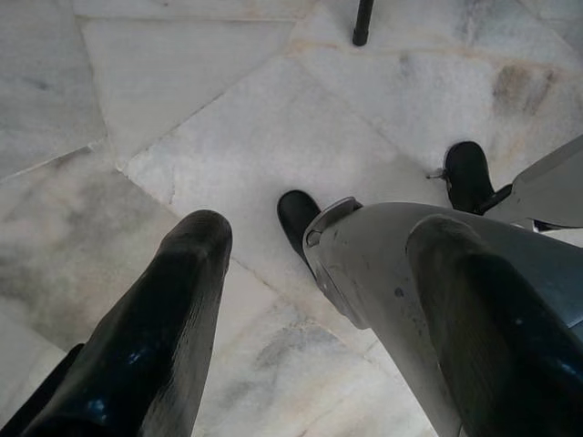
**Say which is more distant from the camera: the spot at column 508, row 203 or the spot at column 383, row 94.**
the spot at column 383, row 94

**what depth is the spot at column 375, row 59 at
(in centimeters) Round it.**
58 centimeters

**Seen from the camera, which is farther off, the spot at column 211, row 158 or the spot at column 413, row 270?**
the spot at column 211, row 158

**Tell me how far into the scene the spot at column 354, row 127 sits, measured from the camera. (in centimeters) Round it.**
60 centimeters

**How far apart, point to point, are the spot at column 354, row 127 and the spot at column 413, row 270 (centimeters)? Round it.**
53 centimeters

